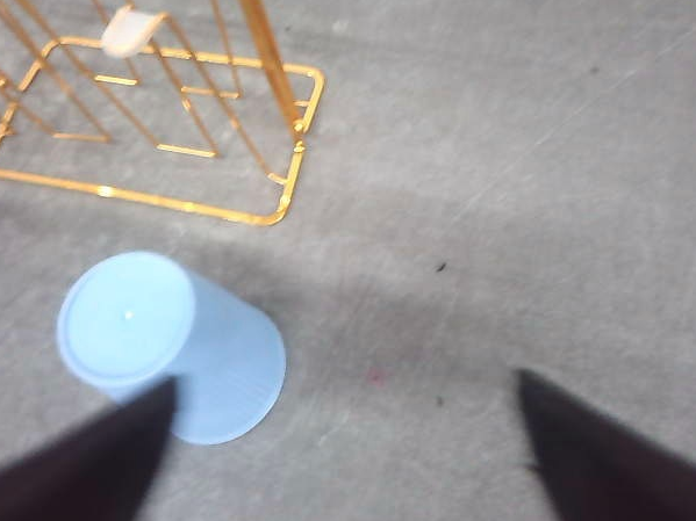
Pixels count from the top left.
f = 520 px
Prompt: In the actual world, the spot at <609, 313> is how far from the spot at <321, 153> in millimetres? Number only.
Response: 204

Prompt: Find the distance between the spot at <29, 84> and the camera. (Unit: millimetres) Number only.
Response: 408

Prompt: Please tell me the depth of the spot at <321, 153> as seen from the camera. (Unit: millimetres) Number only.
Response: 358

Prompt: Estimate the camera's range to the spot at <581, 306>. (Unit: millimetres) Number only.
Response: 300

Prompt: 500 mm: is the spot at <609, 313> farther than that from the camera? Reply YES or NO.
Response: NO.

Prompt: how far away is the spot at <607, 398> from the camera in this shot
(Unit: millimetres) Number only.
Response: 280

